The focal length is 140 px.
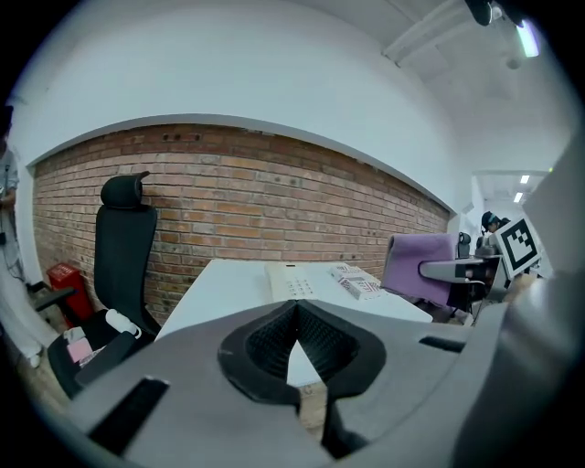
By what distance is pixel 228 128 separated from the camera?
1.901 ft

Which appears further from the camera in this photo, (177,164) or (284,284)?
(177,164)

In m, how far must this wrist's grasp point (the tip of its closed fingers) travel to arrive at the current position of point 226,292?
0.412

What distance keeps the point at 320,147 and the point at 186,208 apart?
81.0 centimetres

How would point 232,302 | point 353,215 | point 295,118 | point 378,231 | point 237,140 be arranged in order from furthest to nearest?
point 378,231, point 353,215, point 237,140, point 295,118, point 232,302

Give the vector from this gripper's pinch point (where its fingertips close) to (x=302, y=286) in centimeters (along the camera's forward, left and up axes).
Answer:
(33.6, -2.0, -12.6)

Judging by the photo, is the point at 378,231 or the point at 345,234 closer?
the point at 345,234

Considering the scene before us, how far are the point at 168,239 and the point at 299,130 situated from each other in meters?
0.859

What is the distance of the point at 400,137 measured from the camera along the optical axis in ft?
2.440

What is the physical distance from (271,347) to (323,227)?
2.579 ft

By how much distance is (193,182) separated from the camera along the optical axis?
580 millimetres

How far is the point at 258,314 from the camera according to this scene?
77mm

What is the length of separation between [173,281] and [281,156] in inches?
36.64

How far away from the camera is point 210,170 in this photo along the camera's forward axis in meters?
0.597

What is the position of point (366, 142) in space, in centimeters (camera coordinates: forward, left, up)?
(66.6, -42.1, 53.2)

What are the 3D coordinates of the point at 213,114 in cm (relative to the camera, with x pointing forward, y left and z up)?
(43.7, 34.7, 51.4)

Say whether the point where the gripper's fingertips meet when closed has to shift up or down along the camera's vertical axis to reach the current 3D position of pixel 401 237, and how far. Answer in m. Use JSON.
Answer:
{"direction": "up", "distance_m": 0.046}

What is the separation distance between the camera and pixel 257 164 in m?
0.658

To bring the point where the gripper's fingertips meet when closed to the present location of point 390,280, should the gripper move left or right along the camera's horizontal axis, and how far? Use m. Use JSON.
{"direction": "right", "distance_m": 0.169}

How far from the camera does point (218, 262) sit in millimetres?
638

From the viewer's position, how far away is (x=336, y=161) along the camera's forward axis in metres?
0.781

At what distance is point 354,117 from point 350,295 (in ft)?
3.039

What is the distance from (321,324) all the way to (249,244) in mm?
688

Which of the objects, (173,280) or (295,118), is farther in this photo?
(173,280)

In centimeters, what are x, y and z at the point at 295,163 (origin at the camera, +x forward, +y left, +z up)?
(71.3, -1.1, 38.7)

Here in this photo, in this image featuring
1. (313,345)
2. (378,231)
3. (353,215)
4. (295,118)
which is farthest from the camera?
(378,231)

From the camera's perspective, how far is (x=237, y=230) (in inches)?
26.86
